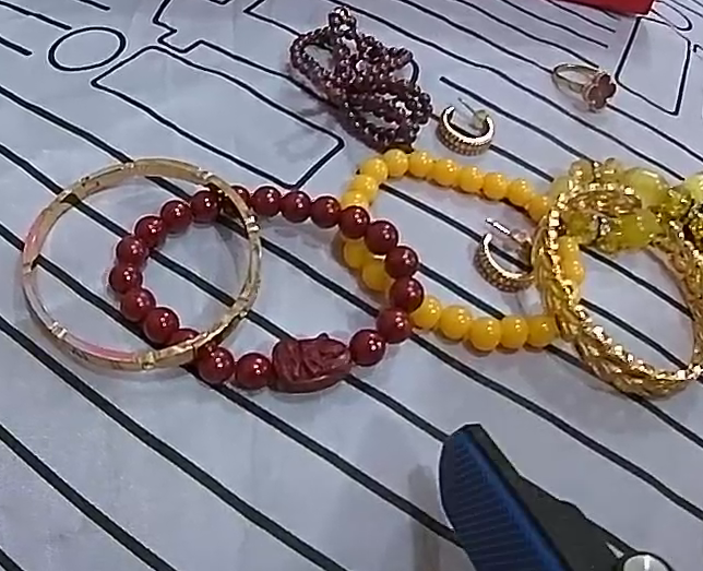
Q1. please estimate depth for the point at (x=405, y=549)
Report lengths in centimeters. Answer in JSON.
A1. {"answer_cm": 12.3}

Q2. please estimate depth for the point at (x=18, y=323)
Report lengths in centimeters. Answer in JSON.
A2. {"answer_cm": 13.7}

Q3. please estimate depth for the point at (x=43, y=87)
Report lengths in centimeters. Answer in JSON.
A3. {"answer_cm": 18.6}

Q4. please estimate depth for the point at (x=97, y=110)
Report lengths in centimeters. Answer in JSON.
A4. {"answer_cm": 18.1}

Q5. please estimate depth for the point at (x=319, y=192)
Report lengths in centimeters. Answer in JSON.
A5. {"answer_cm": 17.5}

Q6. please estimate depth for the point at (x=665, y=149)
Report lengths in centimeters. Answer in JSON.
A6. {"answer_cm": 21.7}

